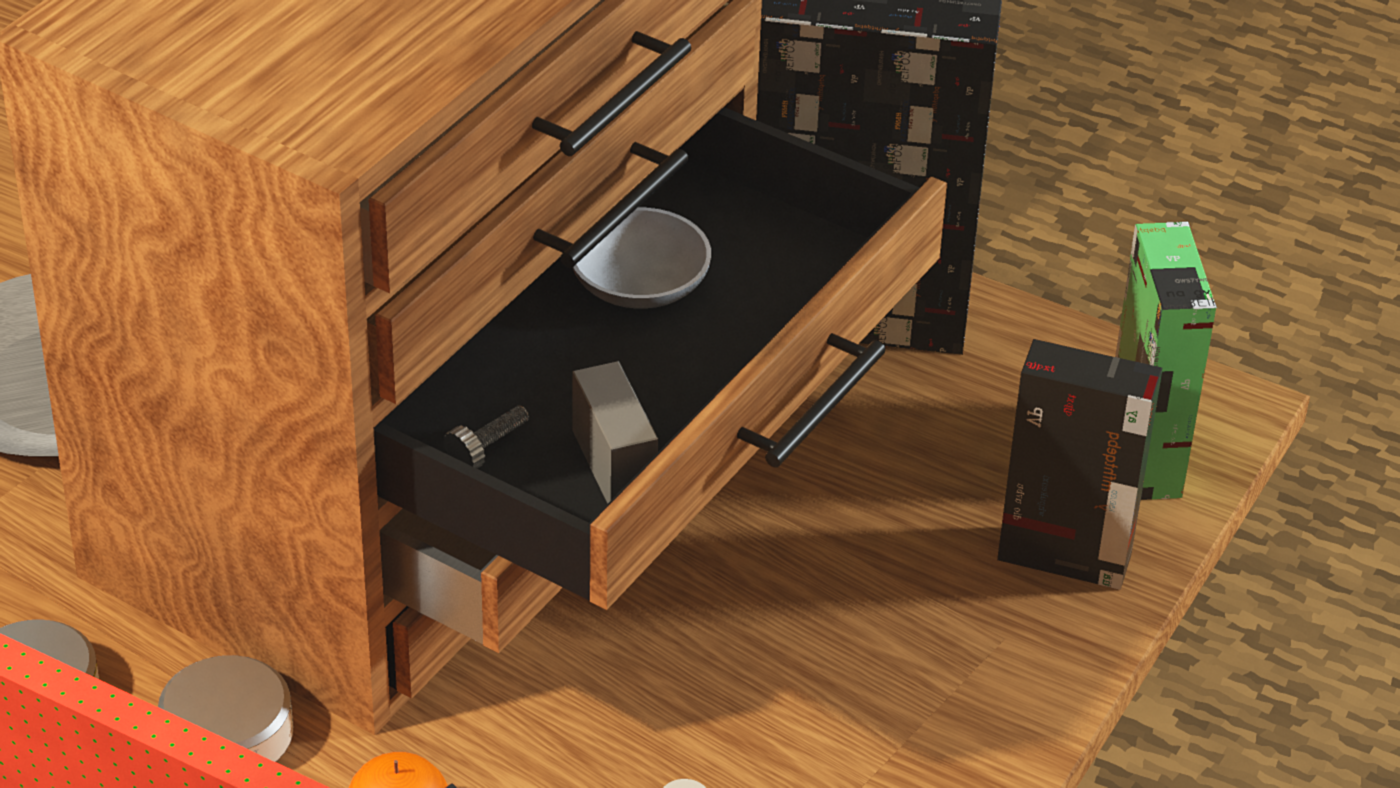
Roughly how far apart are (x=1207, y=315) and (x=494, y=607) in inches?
21.11

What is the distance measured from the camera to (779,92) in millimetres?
2206

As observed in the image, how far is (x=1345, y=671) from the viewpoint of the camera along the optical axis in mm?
3193

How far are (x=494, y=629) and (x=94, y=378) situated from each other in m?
0.30

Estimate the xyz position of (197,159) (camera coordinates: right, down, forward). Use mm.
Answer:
(-289, -135, 1803)

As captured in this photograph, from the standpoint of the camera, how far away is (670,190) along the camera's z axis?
2.17 m

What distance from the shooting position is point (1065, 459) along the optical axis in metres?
2.10

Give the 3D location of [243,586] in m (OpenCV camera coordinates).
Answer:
(-0.296, 0.125, 2.037)

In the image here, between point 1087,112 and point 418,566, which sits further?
point 1087,112

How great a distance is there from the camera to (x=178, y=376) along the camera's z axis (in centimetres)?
194.1

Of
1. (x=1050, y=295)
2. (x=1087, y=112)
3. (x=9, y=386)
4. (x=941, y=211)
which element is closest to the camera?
(x=941, y=211)

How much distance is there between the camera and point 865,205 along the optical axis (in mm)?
2122

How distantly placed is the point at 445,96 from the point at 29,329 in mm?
633

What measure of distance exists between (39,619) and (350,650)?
224 millimetres

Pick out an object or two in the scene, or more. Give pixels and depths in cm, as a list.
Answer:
- bowl [646,260]: 210.8 cm
- can [234,702]: 202.2 cm

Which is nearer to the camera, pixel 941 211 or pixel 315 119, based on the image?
pixel 315 119

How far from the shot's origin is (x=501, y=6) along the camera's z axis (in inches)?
74.24

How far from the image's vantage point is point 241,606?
6.733ft
